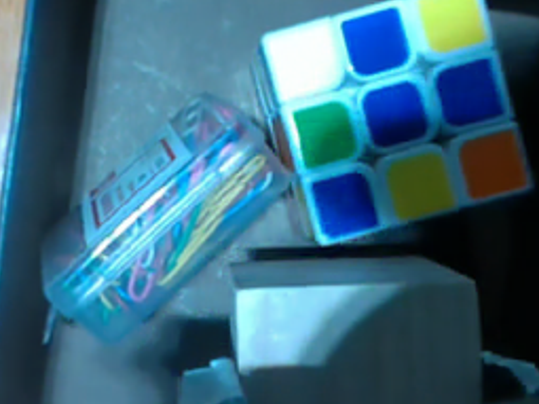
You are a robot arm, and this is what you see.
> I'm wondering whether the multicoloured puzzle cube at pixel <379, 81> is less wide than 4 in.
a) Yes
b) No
a
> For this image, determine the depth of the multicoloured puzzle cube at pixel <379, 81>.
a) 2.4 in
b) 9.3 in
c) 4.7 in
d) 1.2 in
b
